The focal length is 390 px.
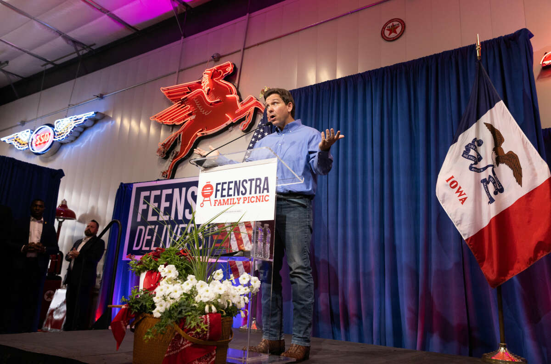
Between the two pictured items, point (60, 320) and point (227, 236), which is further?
point (60, 320)

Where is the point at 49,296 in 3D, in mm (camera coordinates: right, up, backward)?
(-3255, -1646, -5633)

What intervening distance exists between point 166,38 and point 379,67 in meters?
3.82

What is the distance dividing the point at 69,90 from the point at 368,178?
6.54m

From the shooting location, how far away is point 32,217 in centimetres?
508

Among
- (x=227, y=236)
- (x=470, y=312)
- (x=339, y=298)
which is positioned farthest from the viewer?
(x=339, y=298)

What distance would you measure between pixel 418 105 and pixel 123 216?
4373 mm

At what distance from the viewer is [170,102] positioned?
19.1 feet

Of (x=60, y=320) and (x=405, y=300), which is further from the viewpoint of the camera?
(x=60, y=320)

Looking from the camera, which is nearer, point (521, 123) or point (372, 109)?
point (521, 123)

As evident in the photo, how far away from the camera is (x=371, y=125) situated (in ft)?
12.0

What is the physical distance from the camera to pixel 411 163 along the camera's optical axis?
3.32 metres

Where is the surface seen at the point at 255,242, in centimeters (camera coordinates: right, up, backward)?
(-9, -27, -175)

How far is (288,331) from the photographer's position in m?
3.52

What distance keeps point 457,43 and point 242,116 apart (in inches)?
96.5

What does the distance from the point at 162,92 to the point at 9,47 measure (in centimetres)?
382

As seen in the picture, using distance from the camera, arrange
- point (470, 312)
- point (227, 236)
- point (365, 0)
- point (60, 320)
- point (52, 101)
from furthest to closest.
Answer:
point (52, 101), point (60, 320), point (365, 0), point (470, 312), point (227, 236)

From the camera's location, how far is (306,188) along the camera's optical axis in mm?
2031

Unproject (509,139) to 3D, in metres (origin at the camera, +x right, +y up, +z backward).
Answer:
(1.52, 0.28, -2.53)

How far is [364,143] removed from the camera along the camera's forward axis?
3658 mm

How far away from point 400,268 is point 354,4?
291 cm

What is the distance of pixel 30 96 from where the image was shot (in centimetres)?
833

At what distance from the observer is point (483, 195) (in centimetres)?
254
